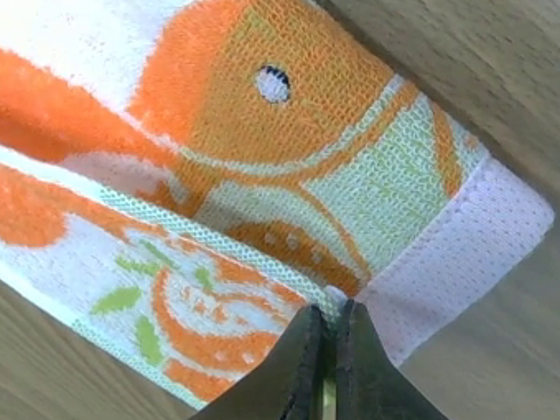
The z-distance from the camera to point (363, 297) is 16.9 centimetres.
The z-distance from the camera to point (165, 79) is 16.3 centimetres.
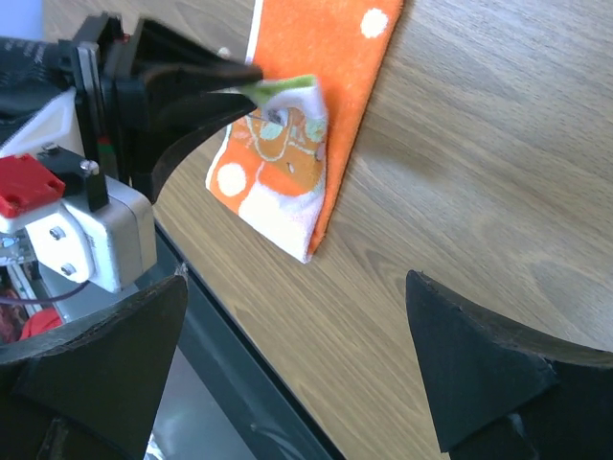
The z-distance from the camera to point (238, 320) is 41.4 centimetres.
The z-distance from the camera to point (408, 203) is 24.8 centimetres.
